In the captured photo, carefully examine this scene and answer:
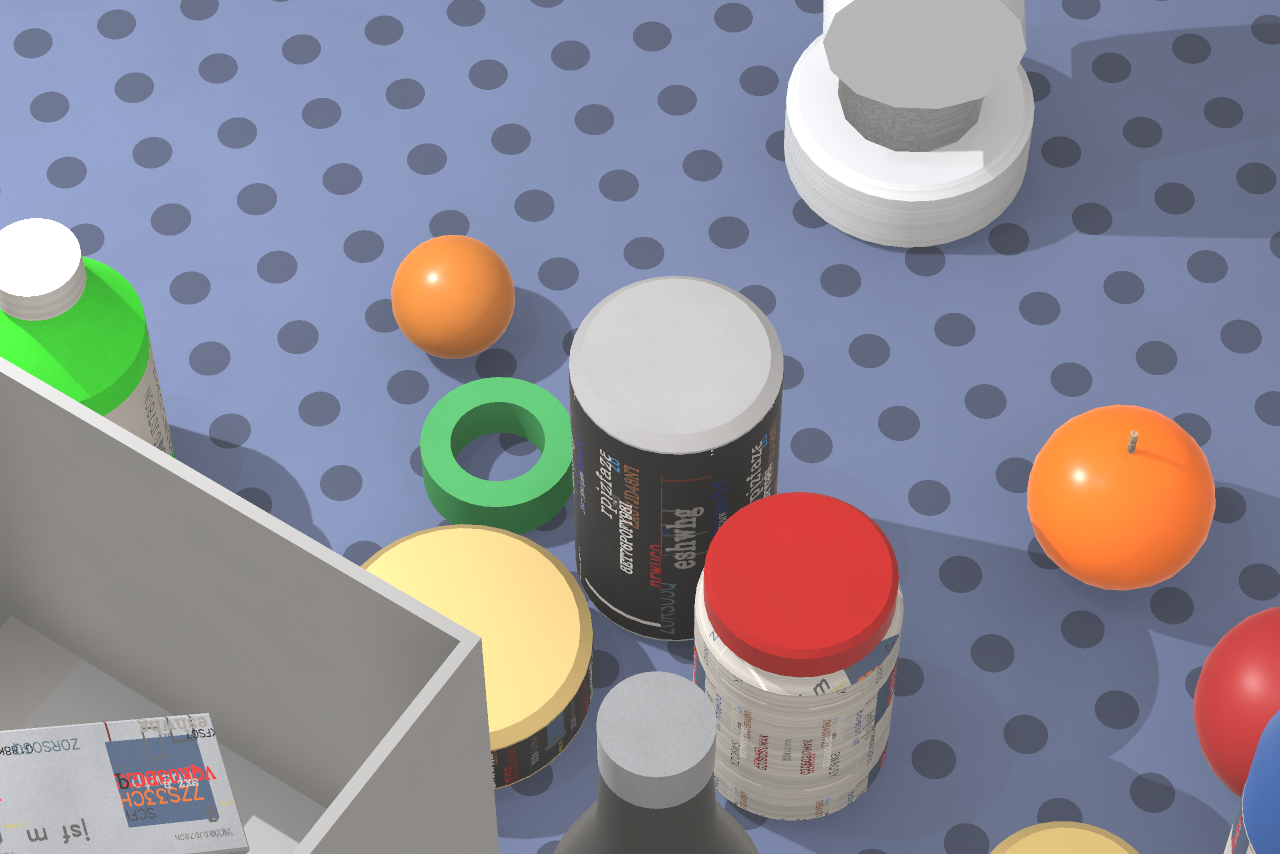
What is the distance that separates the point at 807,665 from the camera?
3.332ft

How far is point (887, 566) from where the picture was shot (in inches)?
40.44

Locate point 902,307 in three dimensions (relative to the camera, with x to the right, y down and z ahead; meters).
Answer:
(0.093, -0.042, 1.211)

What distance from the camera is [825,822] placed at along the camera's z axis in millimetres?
1100

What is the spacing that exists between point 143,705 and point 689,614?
18.1 centimetres

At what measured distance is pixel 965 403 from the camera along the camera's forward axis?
1.189 meters

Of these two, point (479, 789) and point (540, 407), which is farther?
point (540, 407)

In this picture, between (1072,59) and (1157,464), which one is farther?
(1072,59)

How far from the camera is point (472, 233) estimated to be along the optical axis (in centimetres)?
123.0

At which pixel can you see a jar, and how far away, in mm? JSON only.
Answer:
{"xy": [798, 653], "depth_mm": 1012}

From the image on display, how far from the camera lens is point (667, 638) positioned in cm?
113.1

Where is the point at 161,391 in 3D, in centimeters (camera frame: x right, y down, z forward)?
(-16.6, -1.2, 119.3)

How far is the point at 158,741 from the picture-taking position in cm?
94.8

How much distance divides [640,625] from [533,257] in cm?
16.3

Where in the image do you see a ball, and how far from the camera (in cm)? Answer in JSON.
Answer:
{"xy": [453, 296], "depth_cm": 116.7}

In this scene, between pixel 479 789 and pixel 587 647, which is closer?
pixel 479 789

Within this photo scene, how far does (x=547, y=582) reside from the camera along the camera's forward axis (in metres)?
1.109

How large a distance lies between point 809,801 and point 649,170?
0.270 meters

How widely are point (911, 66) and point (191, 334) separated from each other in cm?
26.9
